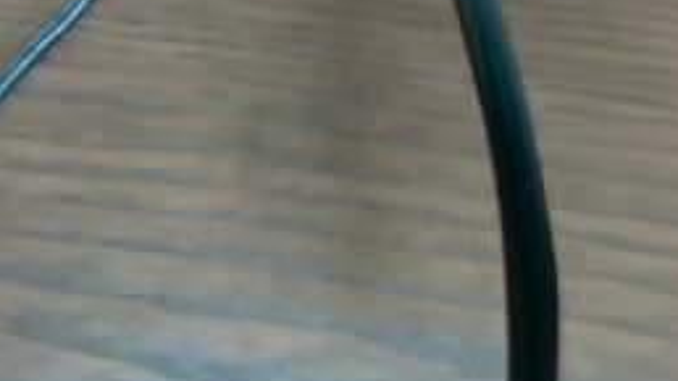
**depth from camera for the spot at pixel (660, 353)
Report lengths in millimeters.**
271 millimeters

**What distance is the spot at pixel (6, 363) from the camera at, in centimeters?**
26.9 centimeters

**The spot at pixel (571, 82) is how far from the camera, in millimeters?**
276 millimeters

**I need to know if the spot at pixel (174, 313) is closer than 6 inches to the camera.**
no

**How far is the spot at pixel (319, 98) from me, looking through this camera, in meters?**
0.275 meters

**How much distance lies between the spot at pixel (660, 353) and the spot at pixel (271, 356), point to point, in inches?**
4.9 inches

